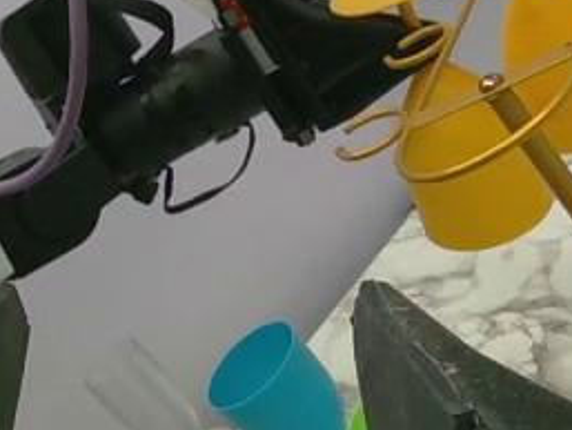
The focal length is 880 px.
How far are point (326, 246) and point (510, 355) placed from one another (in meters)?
0.34

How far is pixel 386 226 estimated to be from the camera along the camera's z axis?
109.2 centimetres

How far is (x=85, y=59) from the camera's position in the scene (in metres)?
0.47

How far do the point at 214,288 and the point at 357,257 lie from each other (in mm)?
198

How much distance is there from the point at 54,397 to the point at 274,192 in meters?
0.34

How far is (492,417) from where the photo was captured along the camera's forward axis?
8.7 centimetres

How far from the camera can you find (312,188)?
3.403 ft

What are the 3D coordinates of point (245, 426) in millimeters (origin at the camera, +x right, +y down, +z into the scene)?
(-29, 151, 629)

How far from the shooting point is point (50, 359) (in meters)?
0.86

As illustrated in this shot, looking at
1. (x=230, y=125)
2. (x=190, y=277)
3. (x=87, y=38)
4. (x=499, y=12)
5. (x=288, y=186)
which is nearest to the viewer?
(x=87, y=38)

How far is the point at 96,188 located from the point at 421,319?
38.3 centimetres

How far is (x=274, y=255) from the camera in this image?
39.50 inches

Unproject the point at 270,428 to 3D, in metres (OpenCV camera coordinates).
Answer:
(-0.012, 0.152, 0.627)

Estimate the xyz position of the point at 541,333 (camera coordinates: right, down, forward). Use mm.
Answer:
(211, 97, 743)

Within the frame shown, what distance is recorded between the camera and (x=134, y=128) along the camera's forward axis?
0.49 m

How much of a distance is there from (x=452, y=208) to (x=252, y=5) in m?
0.17

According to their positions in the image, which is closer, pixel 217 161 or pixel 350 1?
pixel 350 1

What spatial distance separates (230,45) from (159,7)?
74mm

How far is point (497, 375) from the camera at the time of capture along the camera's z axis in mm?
101

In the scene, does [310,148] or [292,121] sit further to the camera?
[310,148]

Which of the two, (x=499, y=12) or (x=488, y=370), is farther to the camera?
(x=499, y=12)

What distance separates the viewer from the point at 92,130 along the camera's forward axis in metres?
0.49

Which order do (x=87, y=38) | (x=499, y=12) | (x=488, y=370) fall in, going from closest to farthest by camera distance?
(x=488, y=370) < (x=87, y=38) < (x=499, y=12)
